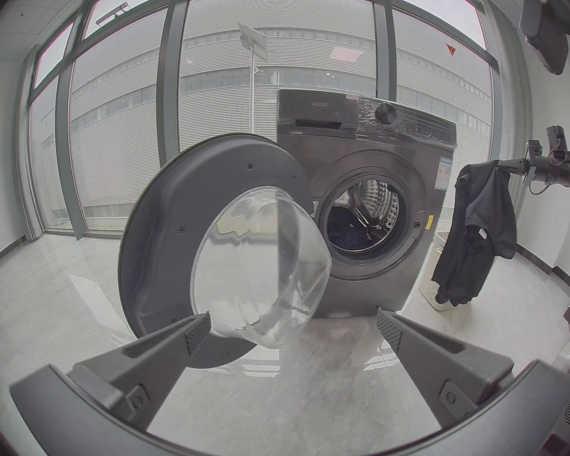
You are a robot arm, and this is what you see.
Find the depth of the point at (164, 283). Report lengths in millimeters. 180
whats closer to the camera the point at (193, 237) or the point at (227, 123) point at (193, 237)
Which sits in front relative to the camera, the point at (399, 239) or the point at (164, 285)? point at (164, 285)
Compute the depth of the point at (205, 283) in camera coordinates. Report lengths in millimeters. 219
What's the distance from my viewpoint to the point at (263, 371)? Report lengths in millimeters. 510
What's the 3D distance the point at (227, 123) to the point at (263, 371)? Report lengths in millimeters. 1351
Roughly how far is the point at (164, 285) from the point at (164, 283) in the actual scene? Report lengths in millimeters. 3
